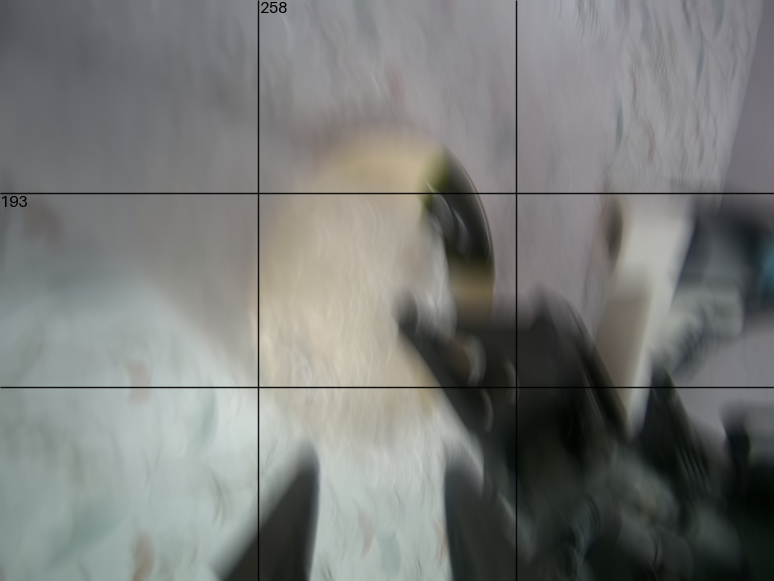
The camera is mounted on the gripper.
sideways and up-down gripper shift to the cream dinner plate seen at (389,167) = Left 0 centimetres and up 6 centimetres.
